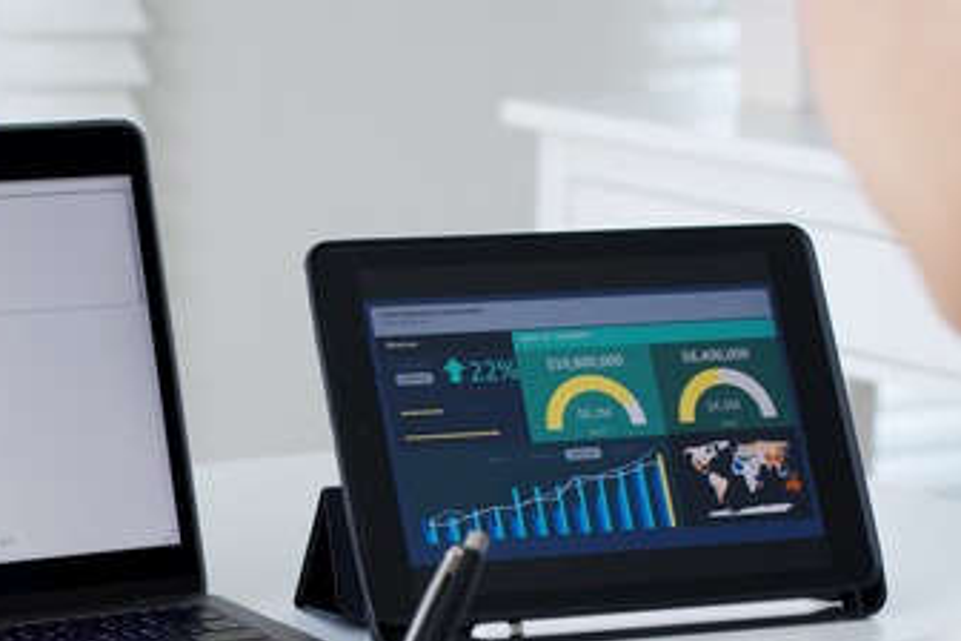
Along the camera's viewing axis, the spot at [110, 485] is 5.4 ft out.
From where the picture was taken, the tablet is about 5.4 ft away.
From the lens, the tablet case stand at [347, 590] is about 5.4 ft away.
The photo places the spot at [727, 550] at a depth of 5.5 ft.
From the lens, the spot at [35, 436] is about 5.3 ft away.
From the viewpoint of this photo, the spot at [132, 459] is 5.4 ft away.
